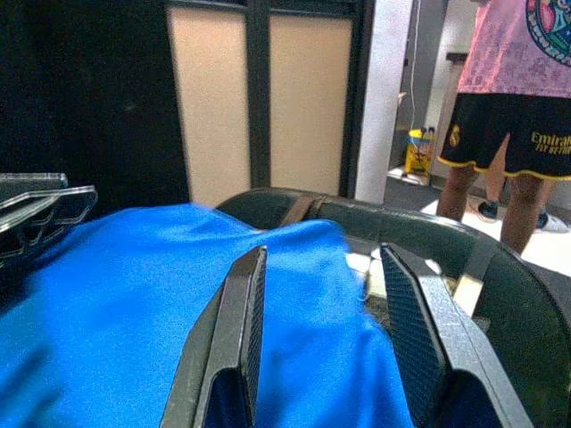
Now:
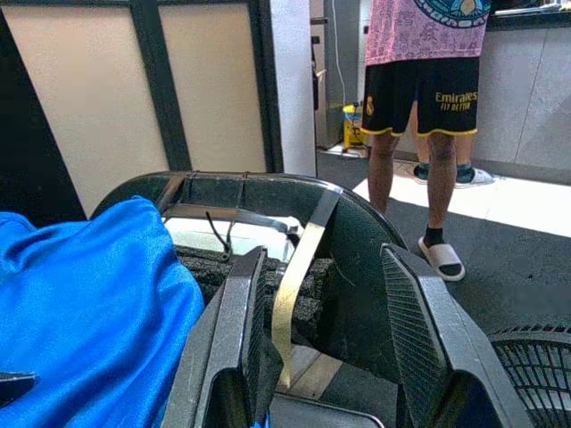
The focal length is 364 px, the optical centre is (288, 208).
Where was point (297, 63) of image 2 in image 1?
[387, 85]
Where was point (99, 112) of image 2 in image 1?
[198, 112]
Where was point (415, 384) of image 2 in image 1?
on the gripper
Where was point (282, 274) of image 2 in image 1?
hidden
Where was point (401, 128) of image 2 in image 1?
[485, 164]
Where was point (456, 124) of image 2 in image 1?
[550, 168]
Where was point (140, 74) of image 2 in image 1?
[240, 79]
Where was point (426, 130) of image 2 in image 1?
[515, 170]
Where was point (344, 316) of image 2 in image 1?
hidden
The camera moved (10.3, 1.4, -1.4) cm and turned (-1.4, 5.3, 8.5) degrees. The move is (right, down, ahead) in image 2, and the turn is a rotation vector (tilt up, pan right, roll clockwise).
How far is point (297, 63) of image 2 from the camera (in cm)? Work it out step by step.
In image 1: (387, 85)
Lens distortion: small
Without the rotation = (387, 85) rotated by (1.4, -5.3, -8.5) degrees = (333, 67)
Shift in x = 333 − 297 = 36 px
Pixels from centre = 333 − 288 = 45 px
Depth = (focal length × move right − pixels from centre × move ahead) / shift = (364 × 10.3 − 45 × (-1.4)) / 36 = (3749.2 − (-63)) / 36 = 3812.2 / 36 = 105.9 cm
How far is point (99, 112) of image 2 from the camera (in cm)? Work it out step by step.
In image 1: (198, 112)
Lens distortion: small
Without the rotation = (198, 112) rotated by (1.4, -5.3, -8.5) degrees = (146, 117)
Shift in x = 146 − 99 = 47 px
Pixels from centre = 146 − 288 = -142 px
Depth = (focal length × move right − pixels from centre × move ahead) / shift = (364 × 10.3 − (-142) × (-1.4)) / 47 = (3749.2 − 198.8) / 47 = 3550.4 / 47 = 75.5 cm
